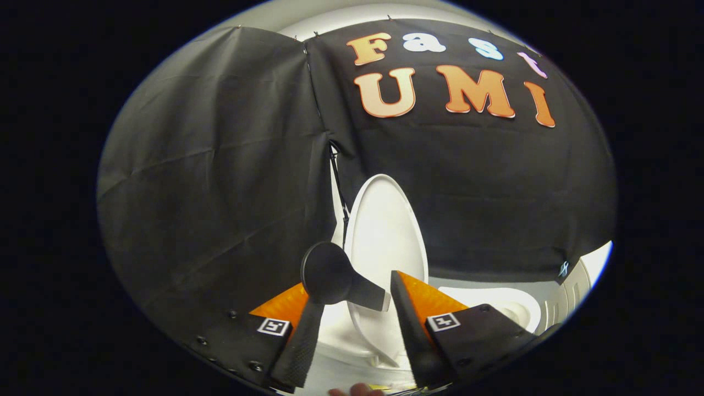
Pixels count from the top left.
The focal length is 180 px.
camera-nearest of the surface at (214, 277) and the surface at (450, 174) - The surface at (214, 277)
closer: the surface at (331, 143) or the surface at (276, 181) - The surface at (276, 181)
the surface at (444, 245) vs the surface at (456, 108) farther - The surface at (444, 245)
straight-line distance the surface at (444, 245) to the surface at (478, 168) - 0.607 m
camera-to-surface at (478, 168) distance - 0.772 m
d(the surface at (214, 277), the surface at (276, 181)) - 0.568 m
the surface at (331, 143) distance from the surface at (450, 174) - 0.780 m
